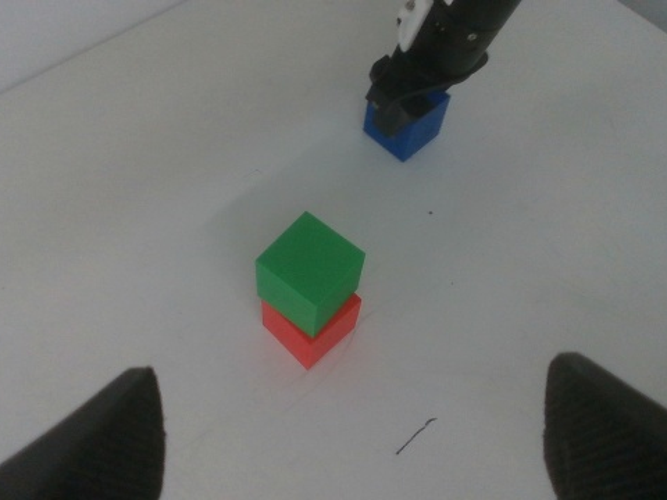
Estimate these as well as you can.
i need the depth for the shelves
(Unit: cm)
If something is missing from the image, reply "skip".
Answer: skip
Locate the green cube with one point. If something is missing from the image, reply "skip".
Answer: (307,271)
